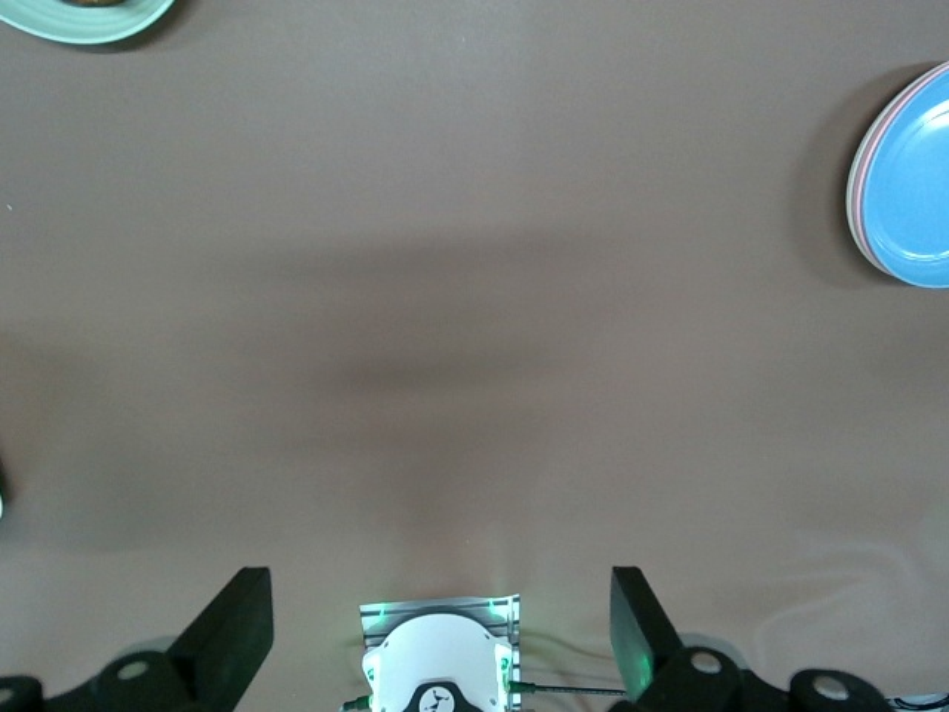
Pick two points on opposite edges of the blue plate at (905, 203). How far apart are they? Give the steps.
True size ≈ 16.4 cm
Edges: (904, 103), (904, 281)
Size in the image = 281 - 103 = 178 px
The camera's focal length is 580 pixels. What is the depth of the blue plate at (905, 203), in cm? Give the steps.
Distance = focal length * true size / size in the image = 580 * 16.4 / 178 = 53.4 cm
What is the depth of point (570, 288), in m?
0.552
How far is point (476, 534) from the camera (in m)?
0.659
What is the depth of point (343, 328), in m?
0.549
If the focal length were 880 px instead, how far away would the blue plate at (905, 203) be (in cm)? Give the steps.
Distance = focal length * true size / size in the image = 880 * 16.4 / 178 = 81.1 cm
